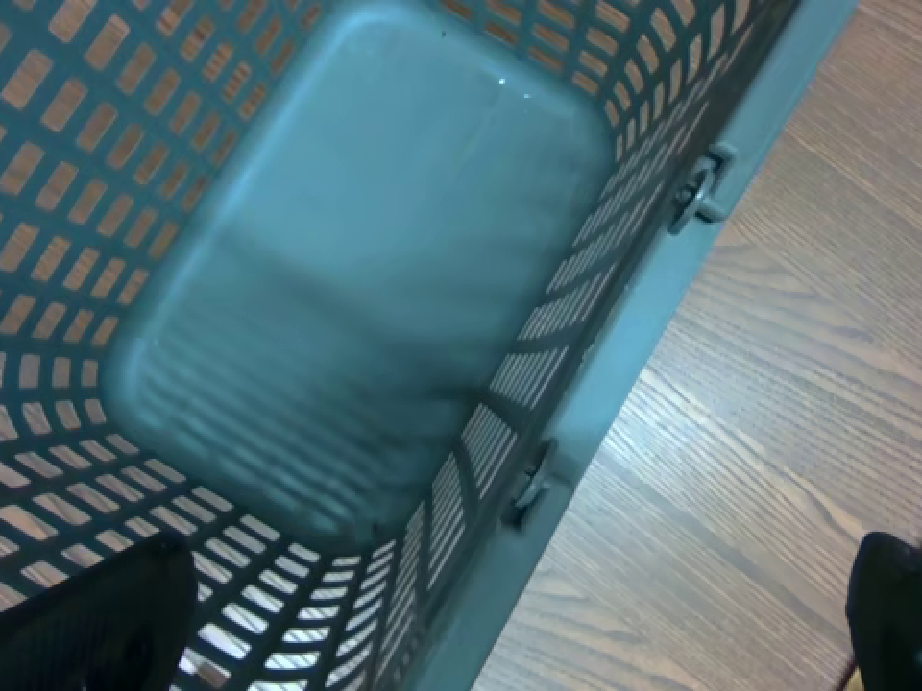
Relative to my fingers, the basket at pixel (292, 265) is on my left.
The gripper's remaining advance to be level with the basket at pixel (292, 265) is 34.6 cm.
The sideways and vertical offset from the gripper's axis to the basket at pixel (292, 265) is 15.4 cm left and 6.8 cm down.
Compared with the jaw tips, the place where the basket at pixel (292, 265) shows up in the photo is higher.
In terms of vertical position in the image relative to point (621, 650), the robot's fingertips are further up.
